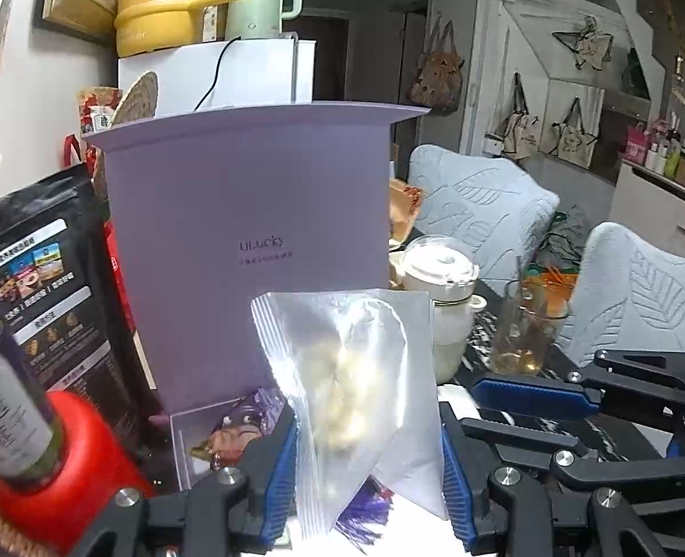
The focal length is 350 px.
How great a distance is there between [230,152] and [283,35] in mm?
791

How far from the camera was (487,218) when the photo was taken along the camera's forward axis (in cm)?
66.1

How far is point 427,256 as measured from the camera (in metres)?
0.33

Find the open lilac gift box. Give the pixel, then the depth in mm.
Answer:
(252,233), 255 mm

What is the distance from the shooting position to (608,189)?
1.60m

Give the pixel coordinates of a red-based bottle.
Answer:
[62, 463]

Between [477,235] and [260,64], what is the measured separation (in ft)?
2.17

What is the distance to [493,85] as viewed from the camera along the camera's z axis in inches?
63.90

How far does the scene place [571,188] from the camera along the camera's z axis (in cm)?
188.2

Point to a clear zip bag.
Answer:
(355, 383)

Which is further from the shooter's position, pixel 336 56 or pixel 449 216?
pixel 336 56

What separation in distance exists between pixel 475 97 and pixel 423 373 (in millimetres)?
1972

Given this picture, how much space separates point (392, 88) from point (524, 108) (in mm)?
1418

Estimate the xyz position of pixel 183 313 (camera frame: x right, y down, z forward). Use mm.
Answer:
(-122, 24, 250)

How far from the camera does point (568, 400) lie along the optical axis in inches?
4.64

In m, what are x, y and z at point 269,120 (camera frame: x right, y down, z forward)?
(-0.052, -0.111, 0.226)

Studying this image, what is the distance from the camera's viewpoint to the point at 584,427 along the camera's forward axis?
1.052 ft

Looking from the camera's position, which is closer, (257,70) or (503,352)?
(503,352)

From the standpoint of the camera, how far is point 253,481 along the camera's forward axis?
7.2 centimetres

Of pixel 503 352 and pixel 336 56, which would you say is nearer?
pixel 503 352
